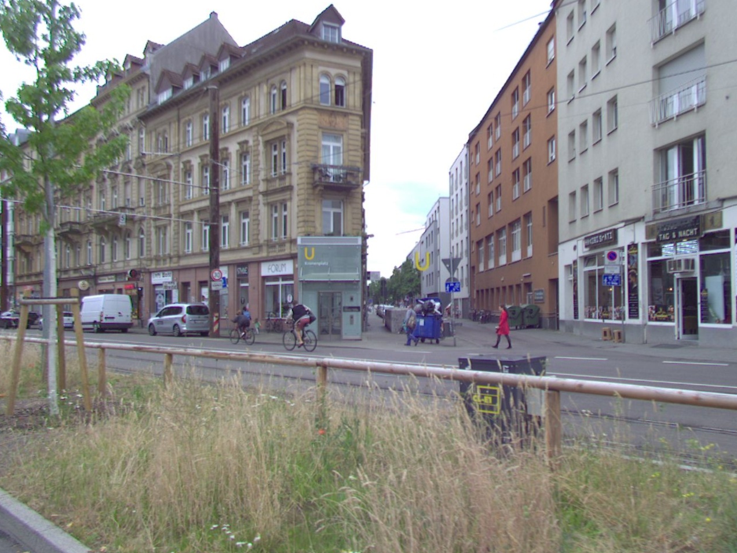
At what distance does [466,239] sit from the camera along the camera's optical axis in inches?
2336

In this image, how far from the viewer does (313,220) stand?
103 ft

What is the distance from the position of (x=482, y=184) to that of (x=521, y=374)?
4013 cm

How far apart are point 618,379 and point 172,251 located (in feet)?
116

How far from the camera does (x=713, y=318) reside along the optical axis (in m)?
18.4

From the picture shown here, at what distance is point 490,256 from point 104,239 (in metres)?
32.7

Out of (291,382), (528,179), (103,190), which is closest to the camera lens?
(291,382)

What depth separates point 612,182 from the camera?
24165mm

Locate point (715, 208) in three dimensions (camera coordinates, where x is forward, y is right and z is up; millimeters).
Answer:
(17857, 11006, 2087)

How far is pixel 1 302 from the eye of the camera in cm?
6955

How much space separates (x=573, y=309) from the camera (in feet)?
95.8

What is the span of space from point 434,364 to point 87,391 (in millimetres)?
8328

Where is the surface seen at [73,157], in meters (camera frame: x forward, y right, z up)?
(7.68, -3.79, 1.48)

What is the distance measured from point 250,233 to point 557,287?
18210 mm

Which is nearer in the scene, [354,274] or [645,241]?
[645,241]

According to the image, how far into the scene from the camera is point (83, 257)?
173 ft

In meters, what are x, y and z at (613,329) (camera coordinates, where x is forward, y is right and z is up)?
(23.82, 10.31, -2.18)

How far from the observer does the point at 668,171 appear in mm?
21815

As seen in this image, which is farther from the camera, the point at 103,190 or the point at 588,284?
the point at 103,190

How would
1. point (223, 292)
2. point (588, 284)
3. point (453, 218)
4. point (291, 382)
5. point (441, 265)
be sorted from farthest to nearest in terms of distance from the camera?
point (441, 265) → point (453, 218) → point (223, 292) → point (588, 284) → point (291, 382)

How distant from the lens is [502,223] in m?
43.7

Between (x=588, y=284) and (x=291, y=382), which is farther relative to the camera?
(x=588, y=284)

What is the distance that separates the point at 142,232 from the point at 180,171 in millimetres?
7400
